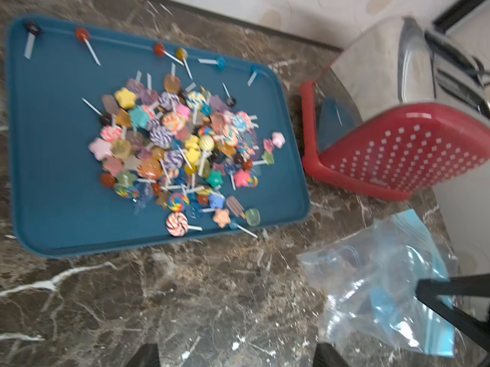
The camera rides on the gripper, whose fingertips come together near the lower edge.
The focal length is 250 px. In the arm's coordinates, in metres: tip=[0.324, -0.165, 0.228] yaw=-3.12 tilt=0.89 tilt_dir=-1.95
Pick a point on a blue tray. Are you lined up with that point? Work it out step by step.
Blue tray: pixel (71, 218)
Spot straight below the gripper: (151, 323)
Offset right in the picture ~ -0.092 m
Offset up in the picture ~ 0.100 m
Picture right, in the arm's axes = (cos(yaw), sin(yaw)) = (cos(-3.12), sin(-3.12)) = (-1.000, -0.022)
Picture up, in the arm's axes = (-sin(yaw), cos(yaw)) = (0.022, -1.000)
Move = offset right * picture right + offset up * picture up = -0.092 * (-1.000, -0.022) + 0.100 * (0.022, -1.000) = (0.094, -0.098) m
New position = tip + move = (0.324, -0.165) + (0.094, -0.098) = (0.418, -0.263) m
Distance to move = sqrt(0.094**2 + (-0.098)**2) = 0.136 m
Lined up (within 0.02 m)? 0.136 >= 0.02, so no
